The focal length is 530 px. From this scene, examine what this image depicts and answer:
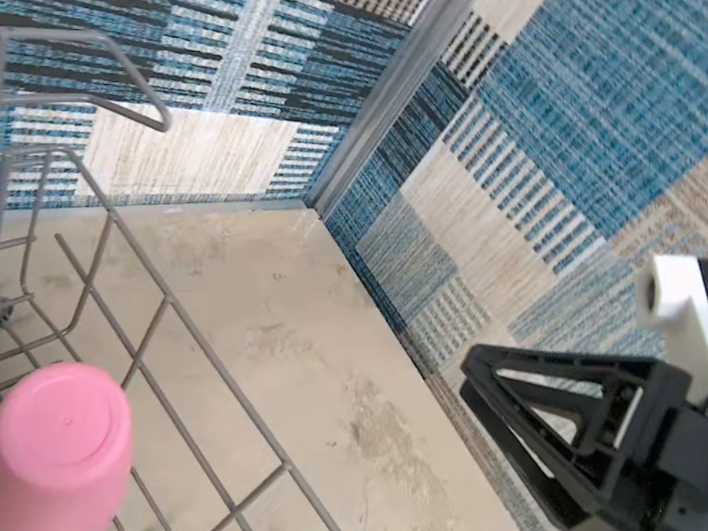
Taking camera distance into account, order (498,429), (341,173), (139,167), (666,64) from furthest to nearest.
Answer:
1. (341,173)
2. (139,167)
3. (666,64)
4. (498,429)

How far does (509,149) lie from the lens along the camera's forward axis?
0.613 meters

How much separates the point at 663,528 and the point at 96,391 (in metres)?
0.249

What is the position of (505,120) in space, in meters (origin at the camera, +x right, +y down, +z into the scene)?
(0.165, -0.152, 0.613)

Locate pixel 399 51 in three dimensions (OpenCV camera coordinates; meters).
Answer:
(0.051, -0.245, 0.658)

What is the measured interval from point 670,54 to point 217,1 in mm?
410

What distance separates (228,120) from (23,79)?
0.214 meters

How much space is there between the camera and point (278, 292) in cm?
59.9

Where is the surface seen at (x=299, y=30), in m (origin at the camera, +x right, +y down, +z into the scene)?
(-0.060, -0.229, 0.549)

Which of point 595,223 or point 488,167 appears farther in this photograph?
point 488,167

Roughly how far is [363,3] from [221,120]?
0.192 m

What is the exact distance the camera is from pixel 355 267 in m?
0.779

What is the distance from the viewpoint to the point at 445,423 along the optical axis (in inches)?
24.54

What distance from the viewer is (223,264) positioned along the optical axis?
22.67 inches

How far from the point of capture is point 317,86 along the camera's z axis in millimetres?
628

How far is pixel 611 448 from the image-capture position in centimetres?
23.2

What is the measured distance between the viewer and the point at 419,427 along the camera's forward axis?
595 mm

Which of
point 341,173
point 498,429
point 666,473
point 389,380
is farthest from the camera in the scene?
point 341,173

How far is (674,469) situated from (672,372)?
0.039m

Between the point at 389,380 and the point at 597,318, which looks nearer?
the point at 597,318

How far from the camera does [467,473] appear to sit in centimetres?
59.3

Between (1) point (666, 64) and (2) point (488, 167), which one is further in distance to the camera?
(2) point (488, 167)

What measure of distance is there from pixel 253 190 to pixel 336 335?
0.221m
